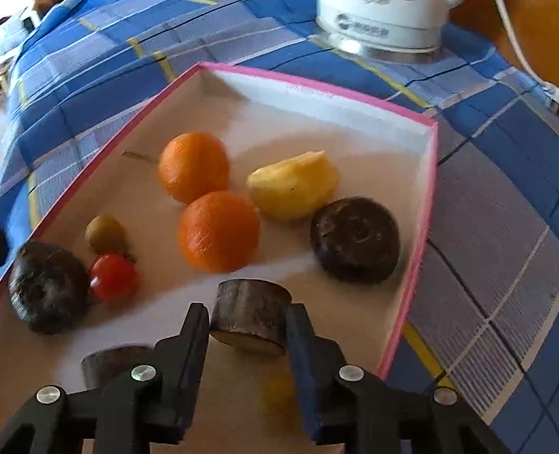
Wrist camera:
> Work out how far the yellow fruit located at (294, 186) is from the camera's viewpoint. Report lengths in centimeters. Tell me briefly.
Roughly 15.5 centimetres.
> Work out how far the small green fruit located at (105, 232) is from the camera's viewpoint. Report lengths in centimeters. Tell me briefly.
Roughly 15.3 centimetres.
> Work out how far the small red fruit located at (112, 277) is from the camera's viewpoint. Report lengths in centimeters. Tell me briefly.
Roughly 14.0 centimetres.
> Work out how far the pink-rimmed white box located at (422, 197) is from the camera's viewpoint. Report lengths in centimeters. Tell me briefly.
Roughly 16.1 centimetres.
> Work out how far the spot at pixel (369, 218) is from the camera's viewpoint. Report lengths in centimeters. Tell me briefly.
Roughly 14.9 centimetres.
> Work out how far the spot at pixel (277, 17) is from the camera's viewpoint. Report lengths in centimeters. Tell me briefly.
Roughly 34.1 centimetres.
